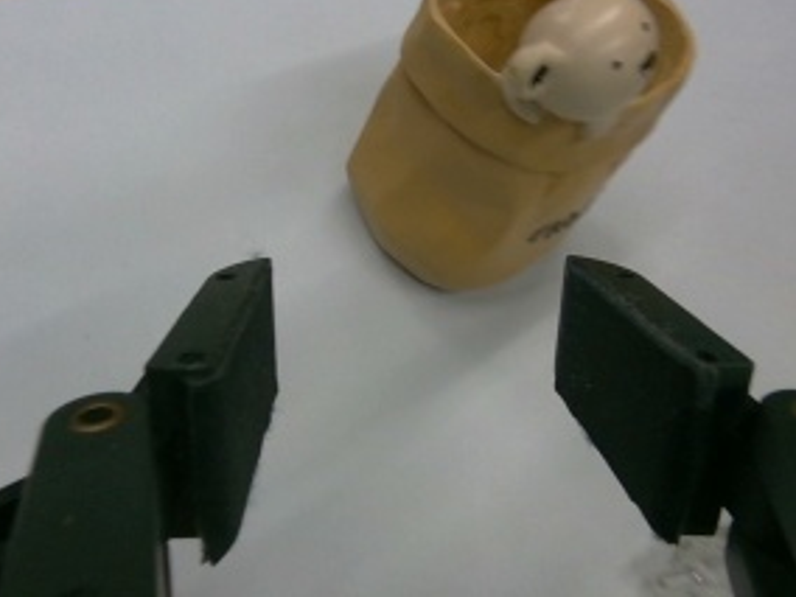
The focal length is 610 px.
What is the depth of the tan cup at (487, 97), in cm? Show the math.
True size ≈ 6.6 cm
Edge pixels: (404, 38), (606, 181)
Apparent size = √((606 − 404)² + (181 − 38)²) = 247 px
Distance from the camera = focal length × true size / apparent size = 610 × 6.6 / 247 = 16.3 cm
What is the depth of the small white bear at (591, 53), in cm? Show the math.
True size ≈ 2.5 cm
Edge pixels: (544, 10), (637, 95)
Apparent size = √((637 − 544)² + (95 − 10)²) = 126 px
Distance from the camera = focal length × true size / apparent size = 610 × 2.5 / 126 = 12.1 cm
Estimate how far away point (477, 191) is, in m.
0.160
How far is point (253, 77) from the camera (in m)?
0.236
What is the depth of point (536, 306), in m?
0.202
